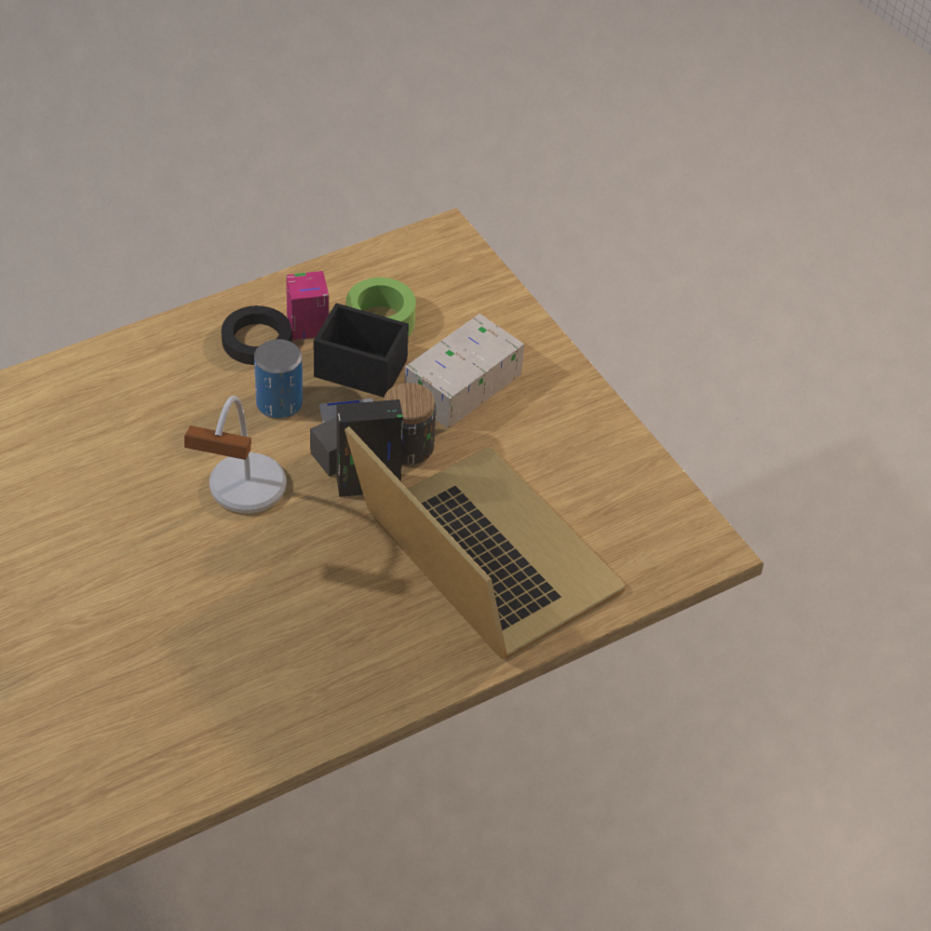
1. What distance separates the spot at pixel [112, 623] from the camera? Answer in meters. Answer in JSON.
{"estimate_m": 3.01}
2. camera to the laptop near [497, 537] distance pls
Answer in meters. Answer in JSON.
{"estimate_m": 3.13}
3. Where along the depth axis is the box near [467, 368], counting from the camera? Answer in meters. Answer in JSON.
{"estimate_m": 3.29}
4. Tell me how far into the scene the can near [278, 378] sits, measured from the camera. Answer in meters. Answer in JSON.
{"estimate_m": 3.22}
5. For this image, determine the depth of the spot at pixel [119, 545]. Answer in meters. Answer in JSON.
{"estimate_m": 3.11}
6. Is the bin near [360, 350] nearer the camera than the spot at pixel [168, 233], or is it the reverse? Answer in JSON.
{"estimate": "bin near [360, 350]"}
7. Has the spot at pixel [248, 273] got more than 8 m of space between it and the camera? Answer in JSON.
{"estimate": false}
